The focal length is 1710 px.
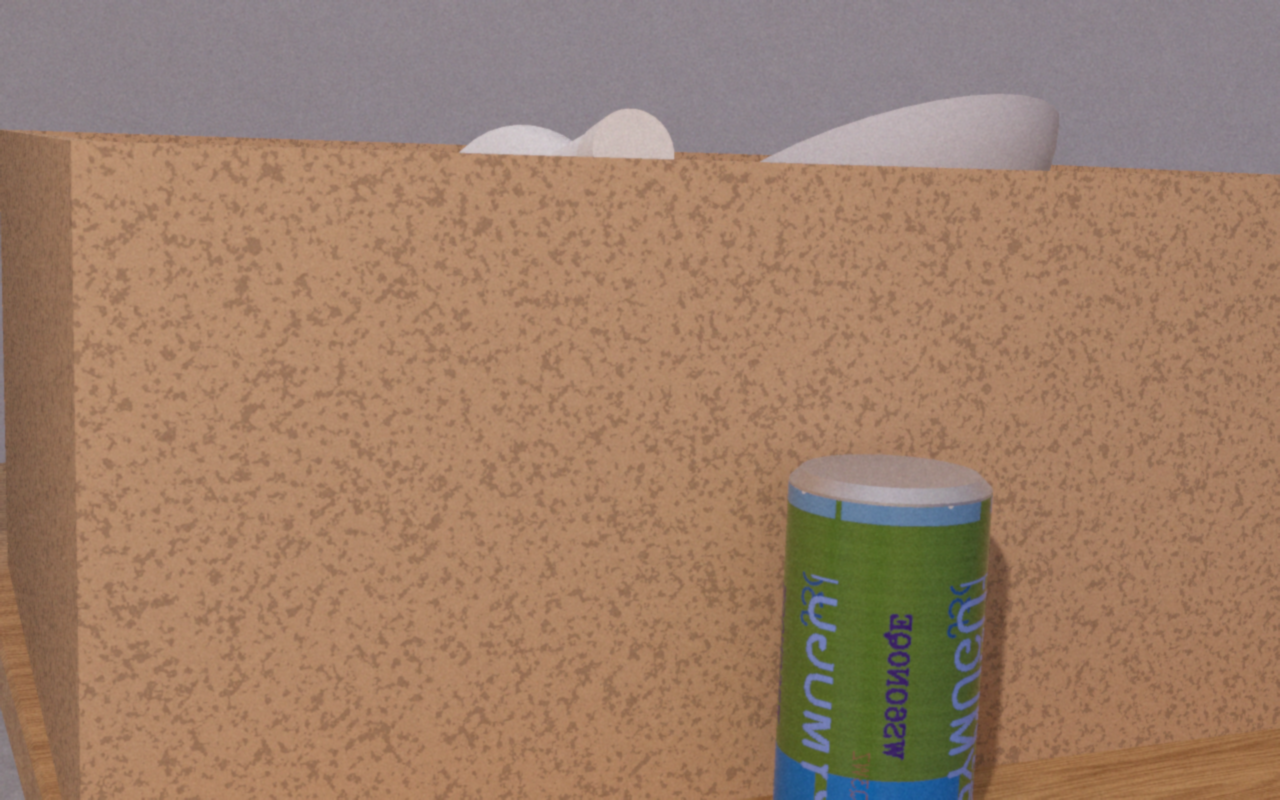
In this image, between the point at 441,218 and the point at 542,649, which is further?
the point at 542,649

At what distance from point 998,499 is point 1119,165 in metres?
2.657

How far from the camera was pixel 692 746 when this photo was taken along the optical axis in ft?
1.916

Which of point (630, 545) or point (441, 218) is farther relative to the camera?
point (630, 545)

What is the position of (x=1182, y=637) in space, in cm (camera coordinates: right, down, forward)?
(21.1, 9.2, 66.3)

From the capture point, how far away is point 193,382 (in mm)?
499

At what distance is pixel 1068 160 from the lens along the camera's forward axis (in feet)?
10.311

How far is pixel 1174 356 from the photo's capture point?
64.0cm

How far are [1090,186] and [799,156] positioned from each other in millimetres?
116

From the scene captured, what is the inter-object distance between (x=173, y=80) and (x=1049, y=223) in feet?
10.314

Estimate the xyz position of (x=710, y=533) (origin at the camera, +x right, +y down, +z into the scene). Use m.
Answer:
(0.024, 0.045, 0.574)

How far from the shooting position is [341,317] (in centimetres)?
51.3

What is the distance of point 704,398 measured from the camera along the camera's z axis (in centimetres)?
56.6

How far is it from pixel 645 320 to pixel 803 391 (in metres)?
0.064

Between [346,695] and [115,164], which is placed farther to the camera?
[346,695]

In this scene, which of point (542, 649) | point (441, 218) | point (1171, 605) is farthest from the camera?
point (1171, 605)

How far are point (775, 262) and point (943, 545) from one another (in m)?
0.110

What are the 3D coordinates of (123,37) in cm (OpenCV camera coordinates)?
(-106.1, -74.4, 350.4)

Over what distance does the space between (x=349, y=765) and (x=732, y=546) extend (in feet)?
0.476

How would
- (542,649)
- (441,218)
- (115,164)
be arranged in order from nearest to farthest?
(115,164)
(441,218)
(542,649)

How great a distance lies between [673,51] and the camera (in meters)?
3.269

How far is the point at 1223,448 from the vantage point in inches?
25.84

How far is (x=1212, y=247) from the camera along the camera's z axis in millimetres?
639
